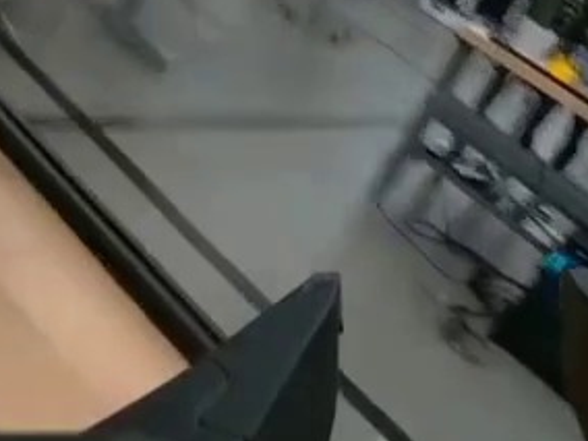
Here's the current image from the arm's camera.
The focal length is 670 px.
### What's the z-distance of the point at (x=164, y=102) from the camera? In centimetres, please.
~274.9 centimetres

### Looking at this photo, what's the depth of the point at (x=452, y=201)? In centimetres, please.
~314.2 centimetres

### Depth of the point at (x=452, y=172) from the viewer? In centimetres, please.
~277.8 centimetres

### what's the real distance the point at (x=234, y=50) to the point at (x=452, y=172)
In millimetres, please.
~1457 millimetres

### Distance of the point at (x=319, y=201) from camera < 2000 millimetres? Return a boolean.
false

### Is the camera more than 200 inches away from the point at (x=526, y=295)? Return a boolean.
false

